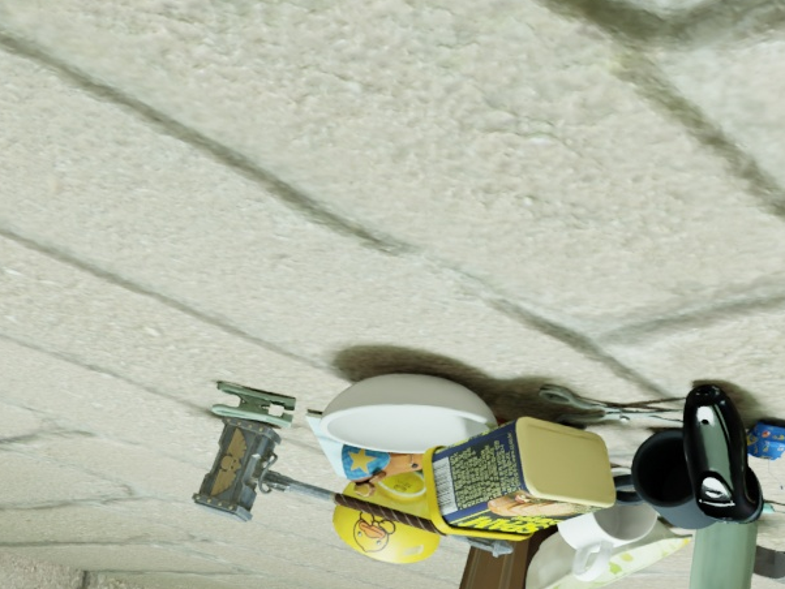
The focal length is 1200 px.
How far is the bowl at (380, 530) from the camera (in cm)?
126.5
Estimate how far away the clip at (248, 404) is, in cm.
112.2
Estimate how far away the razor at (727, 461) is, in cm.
94.7
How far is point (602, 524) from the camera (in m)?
1.163
